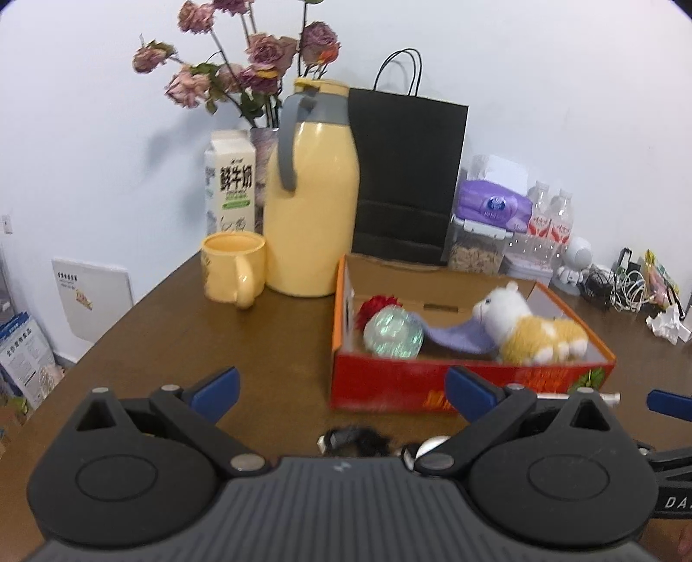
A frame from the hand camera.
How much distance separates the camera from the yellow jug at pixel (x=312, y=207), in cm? ~42.0 cm.
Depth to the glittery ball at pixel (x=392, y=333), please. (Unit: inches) ~12.9 in.
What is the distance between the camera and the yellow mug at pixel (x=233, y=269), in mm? ~411 mm.
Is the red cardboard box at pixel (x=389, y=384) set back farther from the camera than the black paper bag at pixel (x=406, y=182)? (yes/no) No.
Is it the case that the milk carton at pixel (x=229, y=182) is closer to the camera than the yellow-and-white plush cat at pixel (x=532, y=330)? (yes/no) No.
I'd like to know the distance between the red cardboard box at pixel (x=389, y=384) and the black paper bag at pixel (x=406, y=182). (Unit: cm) ~38.4 cm.
